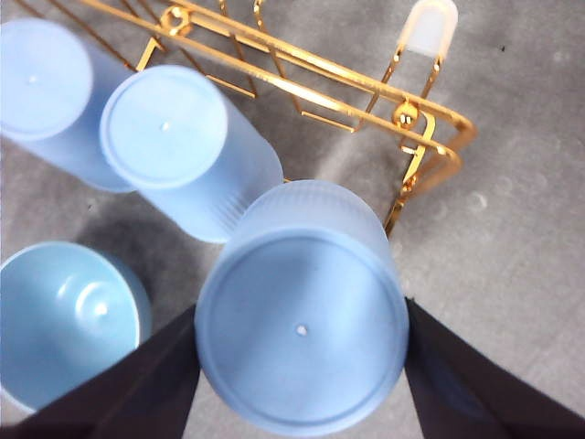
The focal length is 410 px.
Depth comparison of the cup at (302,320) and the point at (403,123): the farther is the point at (403,123).
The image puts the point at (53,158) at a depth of 212 millimeters.
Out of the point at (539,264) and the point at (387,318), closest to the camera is the point at (387,318).
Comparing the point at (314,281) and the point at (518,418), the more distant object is the point at (314,281).
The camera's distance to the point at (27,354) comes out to 303 millimeters.
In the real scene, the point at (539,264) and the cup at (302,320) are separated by 252 millimeters, point to point.
